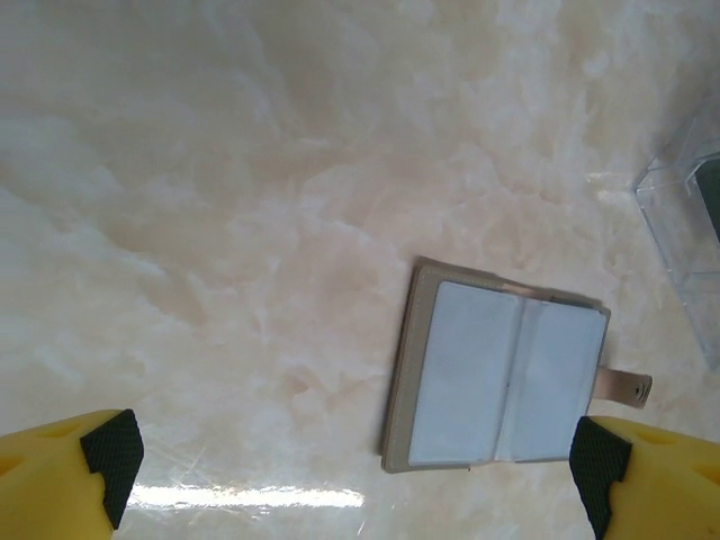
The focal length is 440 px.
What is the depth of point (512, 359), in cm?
24.7
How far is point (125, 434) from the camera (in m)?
0.089
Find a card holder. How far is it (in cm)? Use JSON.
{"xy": [498, 354], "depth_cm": 24.3}
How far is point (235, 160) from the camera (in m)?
0.178
